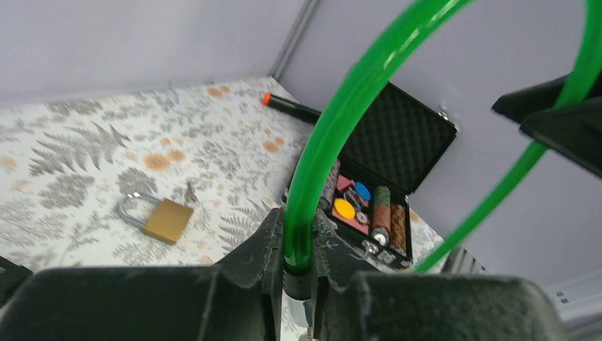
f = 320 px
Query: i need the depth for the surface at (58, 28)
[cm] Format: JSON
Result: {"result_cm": 47.3}
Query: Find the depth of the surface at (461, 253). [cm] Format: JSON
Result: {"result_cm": 80.8}
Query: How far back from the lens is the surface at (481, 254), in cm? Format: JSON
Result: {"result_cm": 81.4}
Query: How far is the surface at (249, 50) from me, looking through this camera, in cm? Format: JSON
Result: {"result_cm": 83.3}
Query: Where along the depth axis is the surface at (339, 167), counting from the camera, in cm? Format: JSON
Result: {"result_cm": 76.9}
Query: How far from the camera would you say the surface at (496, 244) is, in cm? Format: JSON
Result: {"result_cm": 78.5}
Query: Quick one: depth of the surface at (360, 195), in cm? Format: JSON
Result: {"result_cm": 73.1}
